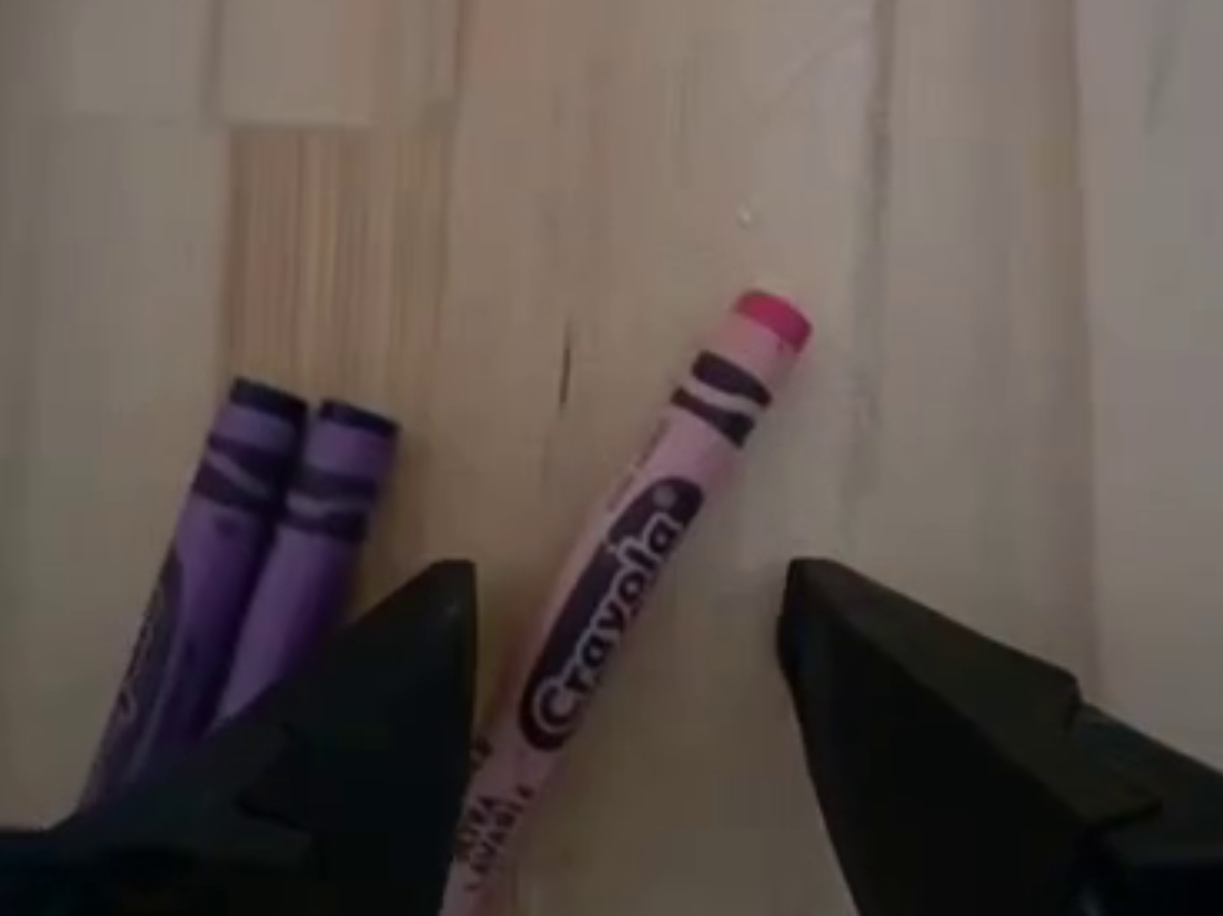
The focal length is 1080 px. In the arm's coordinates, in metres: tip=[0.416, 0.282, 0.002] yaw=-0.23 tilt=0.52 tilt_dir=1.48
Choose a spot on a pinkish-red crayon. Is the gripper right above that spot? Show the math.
Pinkish-red crayon: at (634, 567)
Where the gripper would land: (658, 614)
Gap right in the image ~ -0.002 m
Gap up in the image ~ 0.004 m
Image right, in the arm's axes = (cos(yaw), sin(yaw)) = (cos(-0.23), sin(-0.23)) = (0.974, -0.228)
Image up, in the arm's axes = (-sin(yaw), cos(yaw)) = (0.228, 0.974)
Move = gap right * image right + gap up * image up = -0.002 * (0.974, -0.228) + 0.004 * (0.228, 0.974) = (-0.001, 0.004) m
Target = tip + move = (0.416, 0.282) + (-0.001, 0.004) = (0.415, 0.286) m
Distance to move = sqrt((-0.001)**2 + 0.004**2) = 0.004 m
Lined up (within 0.02 m)? 0.004 < 0.02, so yes
